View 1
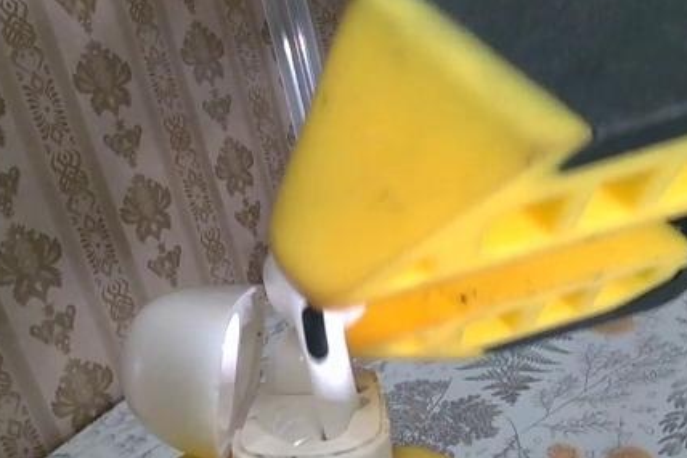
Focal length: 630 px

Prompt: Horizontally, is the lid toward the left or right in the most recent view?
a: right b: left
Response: b: left

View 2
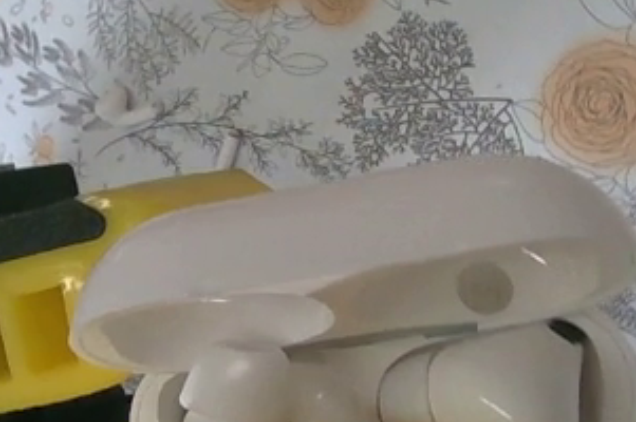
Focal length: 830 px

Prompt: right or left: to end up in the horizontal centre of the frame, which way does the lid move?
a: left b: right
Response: a: left

